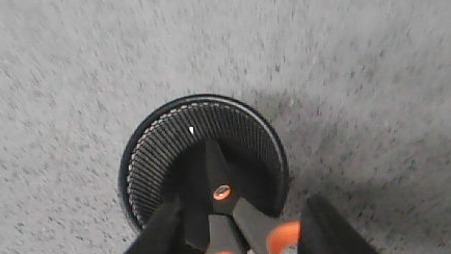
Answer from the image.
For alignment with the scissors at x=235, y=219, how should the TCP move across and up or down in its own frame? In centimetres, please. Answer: left 0.3, down 6.8
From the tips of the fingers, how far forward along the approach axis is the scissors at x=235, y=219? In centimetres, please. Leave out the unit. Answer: 11.1
